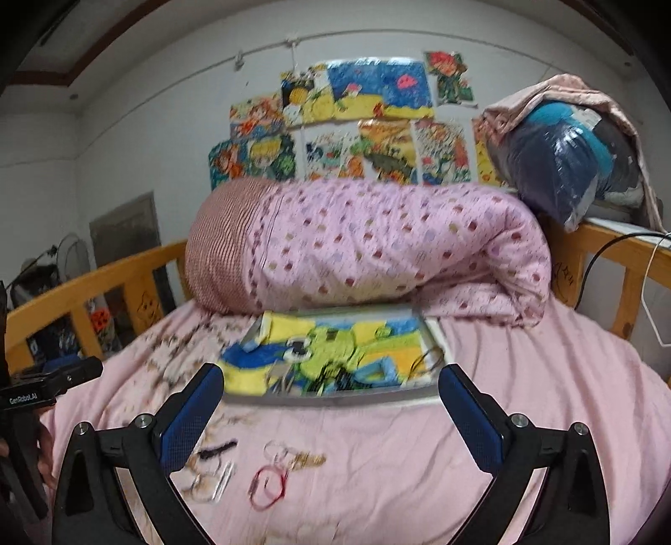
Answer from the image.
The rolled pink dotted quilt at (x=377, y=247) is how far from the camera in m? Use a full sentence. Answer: The estimated depth of the rolled pink dotted quilt at (x=377, y=247) from the camera is 0.490 m.
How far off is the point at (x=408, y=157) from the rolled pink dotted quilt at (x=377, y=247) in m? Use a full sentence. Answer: The rolled pink dotted quilt at (x=377, y=247) and the point at (x=408, y=157) sit about 0.857 m from each other.
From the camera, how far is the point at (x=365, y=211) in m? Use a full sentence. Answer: The depth of the point at (x=365, y=211) is 0.552 m.
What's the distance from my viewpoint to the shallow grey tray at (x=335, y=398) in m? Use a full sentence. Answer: From where the picture was taken, the shallow grey tray at (x=335, y=398) is about 0.328 m away.
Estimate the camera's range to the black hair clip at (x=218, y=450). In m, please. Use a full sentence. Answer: The estimated depth of the black hair clip at (x=218, y=450) from the camera is 0.265 m.
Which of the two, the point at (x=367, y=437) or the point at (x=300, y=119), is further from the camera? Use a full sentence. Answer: Of the point at (x=367, y=437) and the point at (x=300, y=119), the more distant from the viewpoint is the point at (x=300, y=119).
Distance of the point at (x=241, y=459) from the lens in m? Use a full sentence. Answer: Along the camera's viewing axis, the point at (x=241, y=459) is 0.254 m out.
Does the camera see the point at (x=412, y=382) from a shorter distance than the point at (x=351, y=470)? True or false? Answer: false
